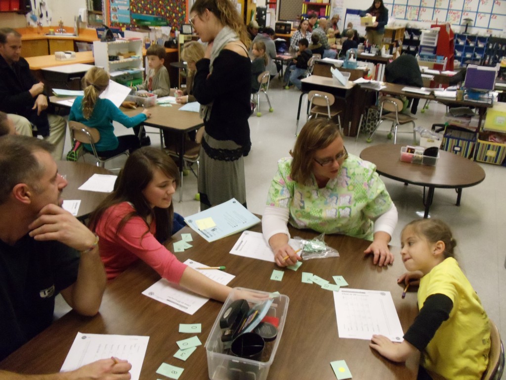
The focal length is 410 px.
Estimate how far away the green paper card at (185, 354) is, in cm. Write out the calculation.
Edges: (173, 356), (196, 347)
True size ~ 7.1 cm
Apparent size = sqrt((196 - 173)**2 + (356 - 347)**2) = 25 px
Depth = focal length * true size / apparent size = 410 * 7.1 / 25 = 116.4 cm
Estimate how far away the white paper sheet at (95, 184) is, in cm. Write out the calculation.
Edges: (78, 187), (112, 190)
True size ~ 20.9 cm
Apparent size = sqrt((112 - 78)**2 + (190 - 187)**2) = 34 px
Depth = focal length * true size / apparent size = 410 * 20.9 / 34 = 252.0 cm
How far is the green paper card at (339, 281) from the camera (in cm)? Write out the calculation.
Edges: (332, 276), (348, 285)
True size ~ 6.9 cm
Apparent size = sqrt((348 - 332)**2 + (285 - 276)**2) = 18 px
Depth = focal length * true size / apparent size = 410 * 6.9 / 18 = 157.2 cm
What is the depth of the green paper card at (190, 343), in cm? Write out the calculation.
Edges: (178, 346), (199, 340)
True size ~ 6.6 cm
Apparent size = sqrt((199 - 178)**2 + (346 - 340)**2) = 22 px
Depth = focal length * true size / apparent size = 410 * 6.6 / 22 = 123.0 cm
